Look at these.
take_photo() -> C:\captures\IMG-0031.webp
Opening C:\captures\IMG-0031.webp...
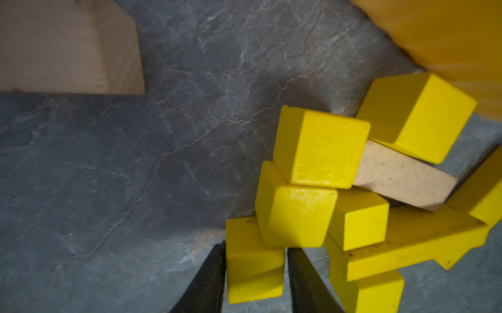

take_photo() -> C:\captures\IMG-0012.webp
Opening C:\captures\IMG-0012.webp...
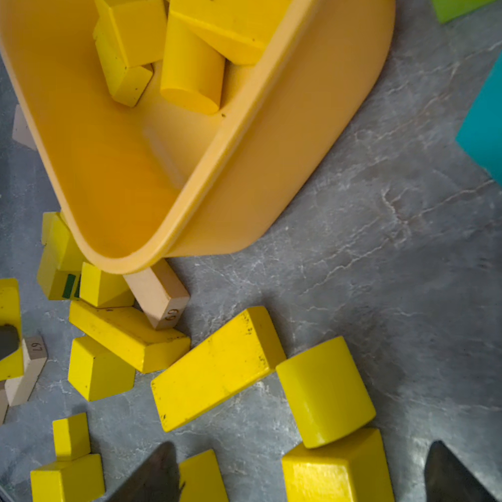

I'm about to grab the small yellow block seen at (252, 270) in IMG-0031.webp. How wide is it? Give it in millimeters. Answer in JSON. {"answer_mm": 27}
